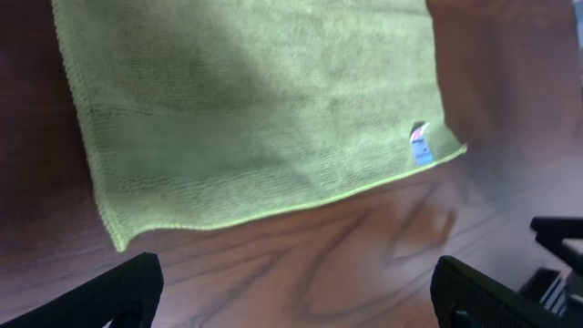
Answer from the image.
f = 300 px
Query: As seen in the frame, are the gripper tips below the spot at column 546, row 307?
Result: No.
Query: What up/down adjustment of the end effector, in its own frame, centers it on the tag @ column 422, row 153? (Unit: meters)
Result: Shift 0.039 meters down.
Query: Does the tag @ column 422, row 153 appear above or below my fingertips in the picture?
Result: In the picture, the tag @ column 422, row 153 is above the fingertips.
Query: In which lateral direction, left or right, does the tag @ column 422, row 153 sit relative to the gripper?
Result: Easy: right.
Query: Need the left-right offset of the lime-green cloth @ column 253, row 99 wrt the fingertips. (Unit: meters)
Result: Looks like 0.023 meters left.
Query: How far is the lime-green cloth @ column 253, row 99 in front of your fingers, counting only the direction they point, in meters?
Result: 0.107 meters forward.
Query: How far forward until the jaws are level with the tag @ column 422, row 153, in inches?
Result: Still 7.0 inches.
